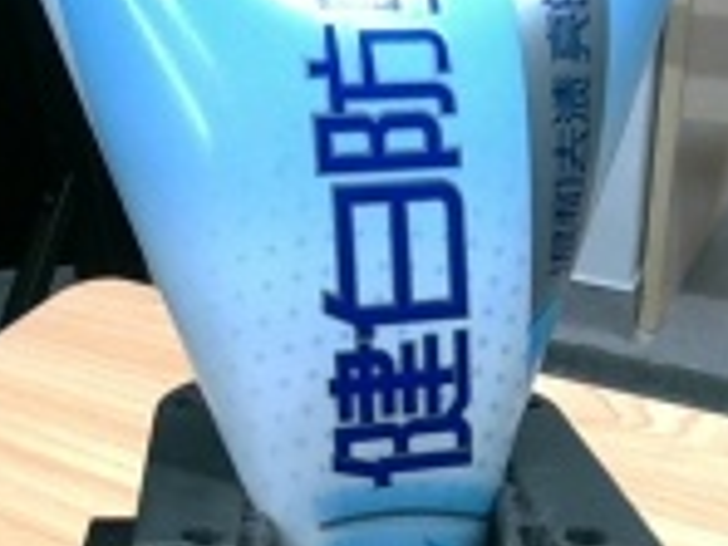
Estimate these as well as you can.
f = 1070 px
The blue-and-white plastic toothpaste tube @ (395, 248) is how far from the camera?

roughly 3.1 inches

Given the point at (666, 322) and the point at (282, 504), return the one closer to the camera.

the point at (282, 504)

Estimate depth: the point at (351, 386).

roughly 3.1 inches

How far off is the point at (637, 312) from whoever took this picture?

roughly 61.5 inches

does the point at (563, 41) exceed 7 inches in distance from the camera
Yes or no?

no

